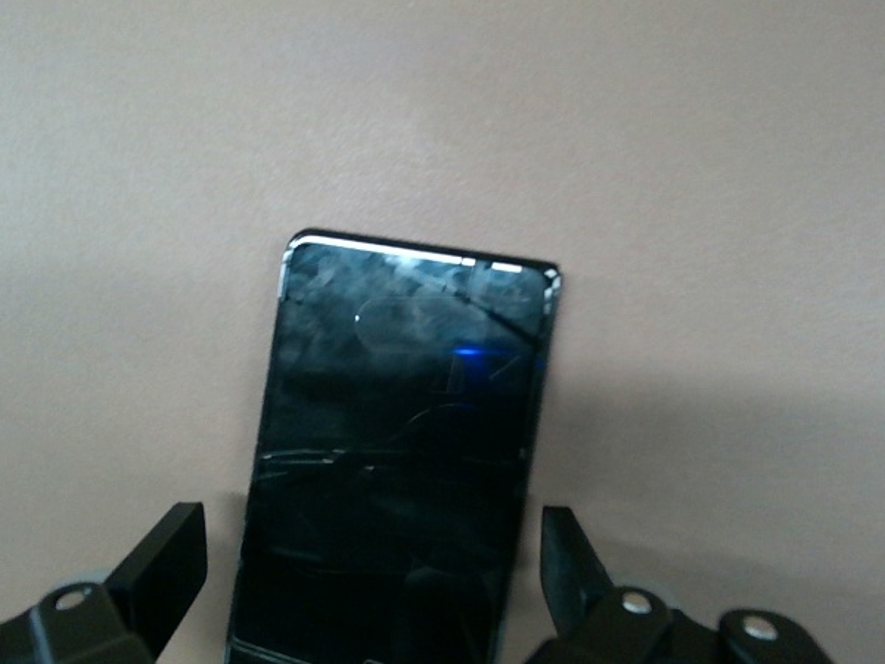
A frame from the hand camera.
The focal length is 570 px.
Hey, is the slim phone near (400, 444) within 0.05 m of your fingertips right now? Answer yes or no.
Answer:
yes
